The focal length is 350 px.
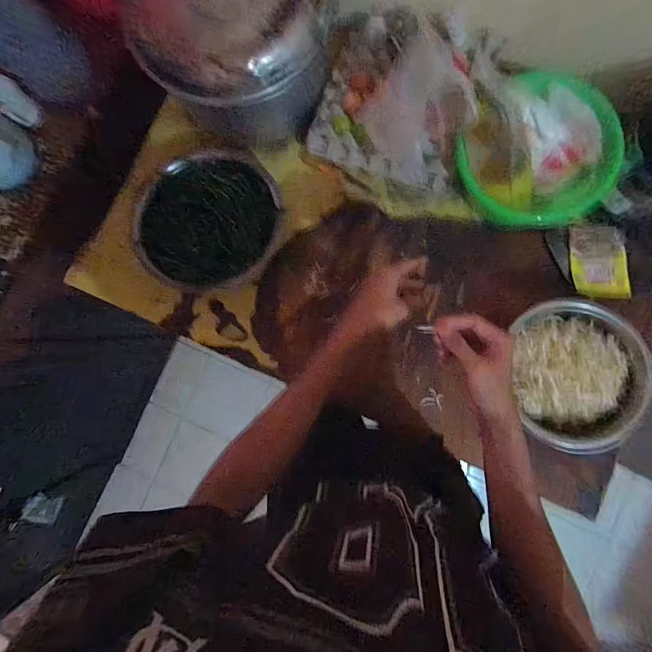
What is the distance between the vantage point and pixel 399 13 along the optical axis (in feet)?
2.27

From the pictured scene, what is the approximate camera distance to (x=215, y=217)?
2.309ft

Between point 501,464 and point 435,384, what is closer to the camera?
point 501,464

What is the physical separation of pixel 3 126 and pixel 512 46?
984mm

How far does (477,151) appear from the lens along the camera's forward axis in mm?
613

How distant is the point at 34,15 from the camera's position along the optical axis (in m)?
0.64

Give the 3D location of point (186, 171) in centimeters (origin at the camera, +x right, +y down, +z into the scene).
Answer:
(-28.3, -31.6, 70.8)

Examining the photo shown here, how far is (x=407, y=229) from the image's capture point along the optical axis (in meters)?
0.78

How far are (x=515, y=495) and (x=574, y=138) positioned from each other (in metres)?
0.64

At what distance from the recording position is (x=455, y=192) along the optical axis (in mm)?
717

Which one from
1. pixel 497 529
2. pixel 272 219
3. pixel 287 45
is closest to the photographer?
pixel 497 529

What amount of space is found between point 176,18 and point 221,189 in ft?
0.93

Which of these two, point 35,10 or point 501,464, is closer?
point 501,464

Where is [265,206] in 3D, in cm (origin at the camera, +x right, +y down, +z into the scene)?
(-12.3, -24.8, 71.4)

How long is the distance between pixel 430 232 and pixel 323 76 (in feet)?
1.31

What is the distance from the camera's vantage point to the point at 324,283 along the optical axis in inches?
31.19

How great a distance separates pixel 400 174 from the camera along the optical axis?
2.390 feet

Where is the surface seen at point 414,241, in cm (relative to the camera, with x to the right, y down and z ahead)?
(20.0, -19.4, 77.7)

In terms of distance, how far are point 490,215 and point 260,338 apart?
1.759 ft

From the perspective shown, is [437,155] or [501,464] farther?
[437,155]

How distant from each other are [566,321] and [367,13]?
0.75m

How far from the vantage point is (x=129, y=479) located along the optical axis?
1170 millimetres

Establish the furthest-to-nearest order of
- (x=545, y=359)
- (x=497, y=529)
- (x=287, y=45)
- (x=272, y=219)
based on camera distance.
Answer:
(x=272, y=219)
(x=545, y=359)
(x=287, y=45)
(x=497, y=529)
